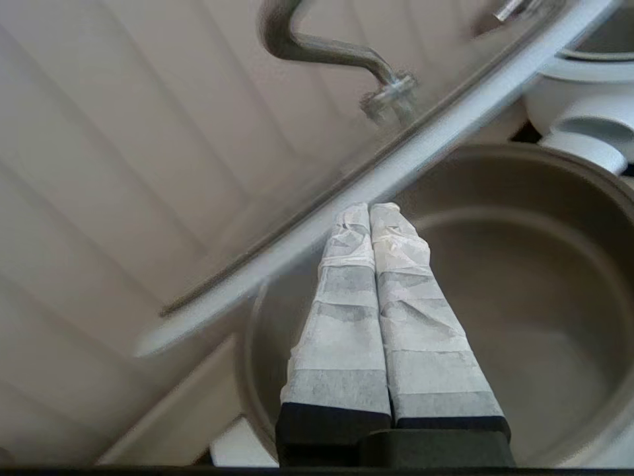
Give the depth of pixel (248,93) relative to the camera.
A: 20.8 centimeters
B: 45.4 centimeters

B

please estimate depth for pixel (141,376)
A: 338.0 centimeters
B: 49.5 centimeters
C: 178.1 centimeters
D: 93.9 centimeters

B

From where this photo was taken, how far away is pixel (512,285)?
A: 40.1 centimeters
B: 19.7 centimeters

A

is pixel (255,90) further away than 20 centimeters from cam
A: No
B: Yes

B

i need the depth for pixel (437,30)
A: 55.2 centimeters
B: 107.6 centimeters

A

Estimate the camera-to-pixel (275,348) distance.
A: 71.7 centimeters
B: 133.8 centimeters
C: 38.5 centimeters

C

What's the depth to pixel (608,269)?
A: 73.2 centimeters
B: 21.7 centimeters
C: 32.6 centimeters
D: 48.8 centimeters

C

